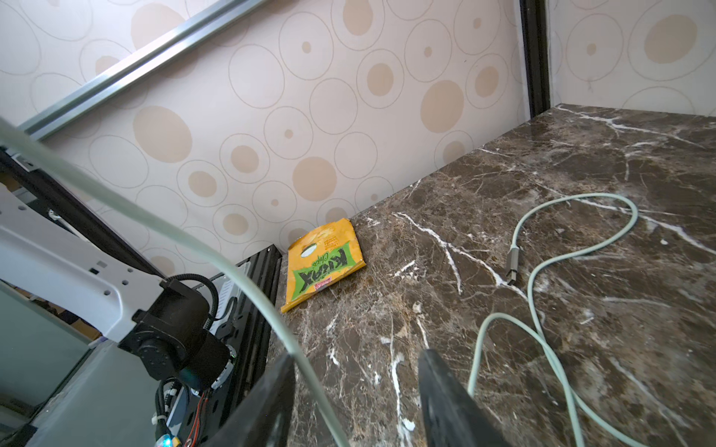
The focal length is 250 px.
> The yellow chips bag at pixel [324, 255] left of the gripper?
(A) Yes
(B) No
(A) Yes
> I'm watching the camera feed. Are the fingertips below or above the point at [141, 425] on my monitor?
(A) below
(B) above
(B) above
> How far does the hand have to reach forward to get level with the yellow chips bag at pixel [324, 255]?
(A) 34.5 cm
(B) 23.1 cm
(A) 34.5 cm
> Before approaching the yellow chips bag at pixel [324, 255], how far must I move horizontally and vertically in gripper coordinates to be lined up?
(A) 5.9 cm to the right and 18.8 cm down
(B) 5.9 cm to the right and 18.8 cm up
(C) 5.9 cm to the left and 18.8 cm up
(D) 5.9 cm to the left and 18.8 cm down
(D) 5.9 cm to the left and 18.8 cm down
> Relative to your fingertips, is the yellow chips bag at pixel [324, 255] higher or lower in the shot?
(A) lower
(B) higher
(B) higher
